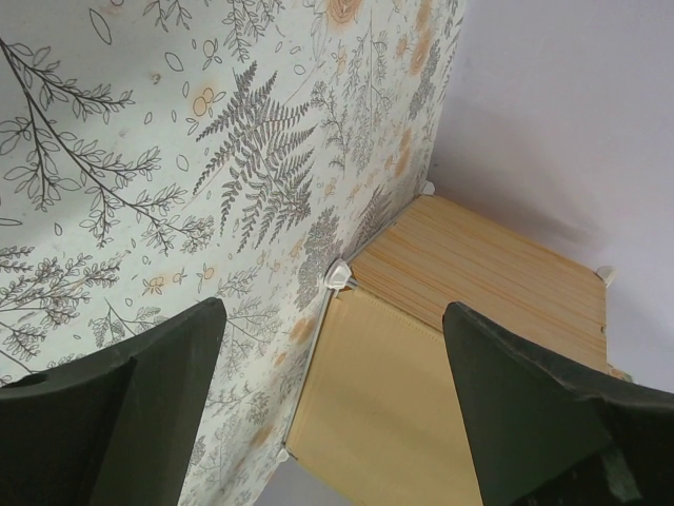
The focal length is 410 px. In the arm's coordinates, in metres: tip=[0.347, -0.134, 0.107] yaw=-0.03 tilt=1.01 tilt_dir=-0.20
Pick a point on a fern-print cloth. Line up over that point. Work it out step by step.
Fern-print cloth: at (200, 150)
Where the gripper would land: (140, 197)
Gap right in the image ≈ 0.037 m
Gap up in the image ≈ -0.002 m
Image right, in the arm's axes = (cos(yaw), sin(yaw)) = (cos(-0.03), sin(-0.03)) = (1.000, -0.030)
Image up, in the arm's axes = (-sin(yaw), cos(yaw)) = (0.030, 1.000)
Move = gap right × image right + gap up × image up = 0.037 × (1.000, -0.030) + (-0.002) × (0.030, 1.000) = (0.037, -0.003) m
New position = tip + move = (0.347, -0.134) + (0.037, -0.003) = (0.384, -0.137) m
Distance to move = √(0.037² + (-0.003)²) = 0.037 m
Lined up to begin with (within 0.02 m)? 0.037 ≥ 0.02, so no
